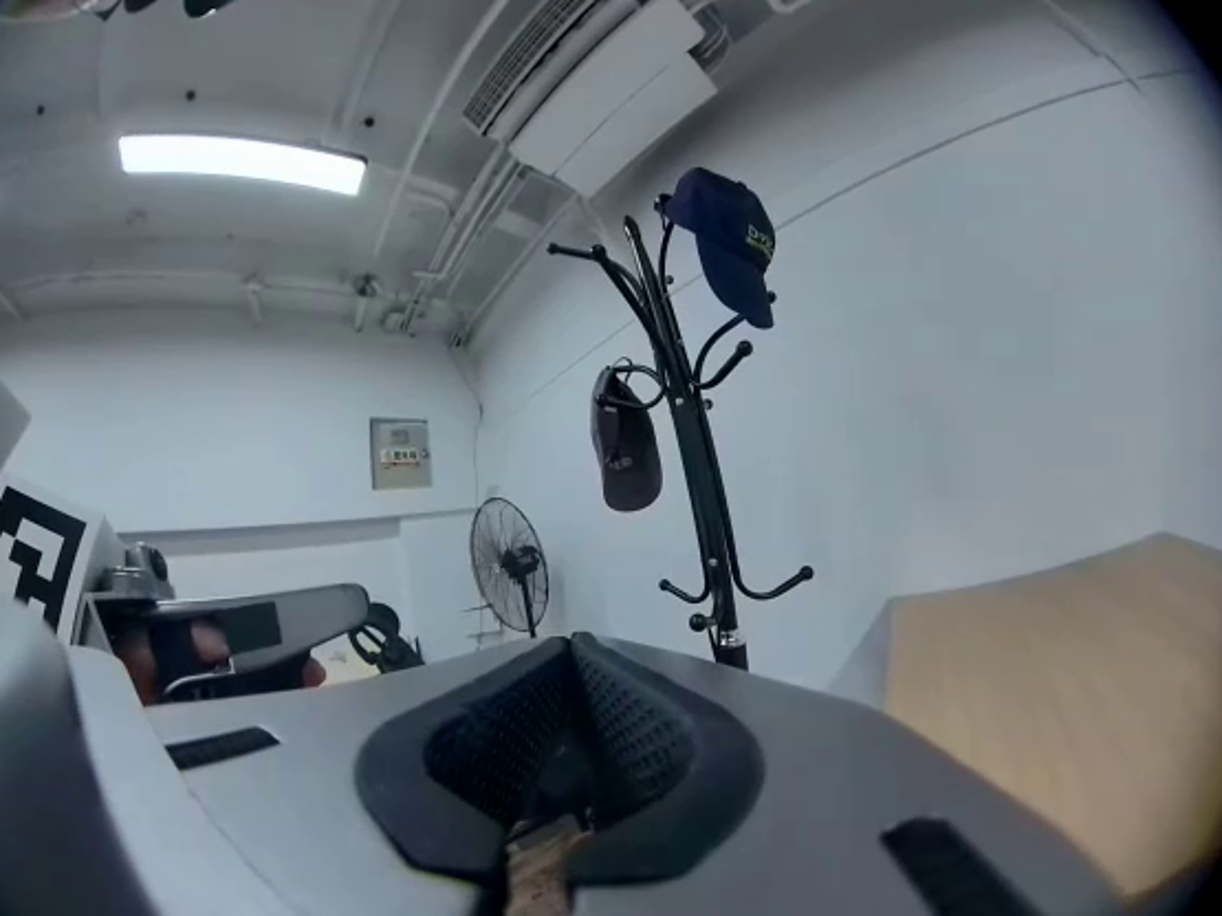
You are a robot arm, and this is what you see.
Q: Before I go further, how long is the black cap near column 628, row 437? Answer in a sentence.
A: I make the black cap near column 628, row 437 about 30.2 centimeters.
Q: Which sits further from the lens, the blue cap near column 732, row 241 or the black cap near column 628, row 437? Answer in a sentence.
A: That would be the black cap.
